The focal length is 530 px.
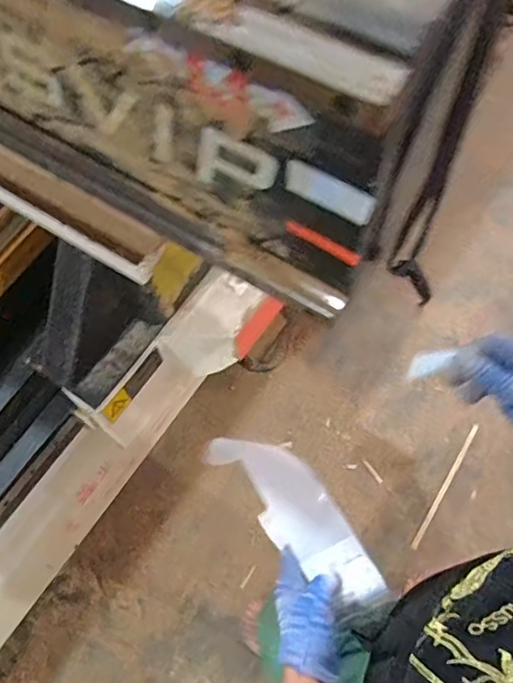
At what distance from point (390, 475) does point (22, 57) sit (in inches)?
45.97

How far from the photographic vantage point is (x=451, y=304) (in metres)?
1.449

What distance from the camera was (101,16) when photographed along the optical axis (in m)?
0.335

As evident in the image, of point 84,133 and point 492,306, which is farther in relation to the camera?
point 492,306

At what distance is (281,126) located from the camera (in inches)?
13.19

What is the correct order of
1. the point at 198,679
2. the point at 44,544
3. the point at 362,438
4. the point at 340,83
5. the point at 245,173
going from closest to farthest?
the point at 340,83 < the point at 245,173 < the point at 44,544 < the point at 198,679 < the point at 362,438

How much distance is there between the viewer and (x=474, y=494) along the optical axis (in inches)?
51.24

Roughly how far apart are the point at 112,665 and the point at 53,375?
0.820 m

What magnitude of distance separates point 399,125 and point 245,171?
10.2 centimetres

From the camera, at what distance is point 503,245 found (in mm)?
1475

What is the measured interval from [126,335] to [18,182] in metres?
0.240

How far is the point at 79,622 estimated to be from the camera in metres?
1.167

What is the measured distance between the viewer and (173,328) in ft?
2.595

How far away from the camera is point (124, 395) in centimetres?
74.7

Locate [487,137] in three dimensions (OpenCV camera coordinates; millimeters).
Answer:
(661, -575, 1681)

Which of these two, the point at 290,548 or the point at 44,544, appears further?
the point at 44,544

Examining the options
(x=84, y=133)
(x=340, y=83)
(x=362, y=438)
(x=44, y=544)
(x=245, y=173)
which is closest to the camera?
(x=340, y=83)

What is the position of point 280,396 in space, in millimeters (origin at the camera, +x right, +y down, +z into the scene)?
(59, 150, 1380)

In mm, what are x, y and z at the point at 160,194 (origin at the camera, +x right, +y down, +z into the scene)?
(-85, -124, 477)

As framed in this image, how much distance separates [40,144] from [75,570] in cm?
104.0

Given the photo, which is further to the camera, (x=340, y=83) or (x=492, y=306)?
(x=492, y=306)

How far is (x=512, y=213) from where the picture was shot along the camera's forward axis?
1489mm

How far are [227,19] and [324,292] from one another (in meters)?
0.205
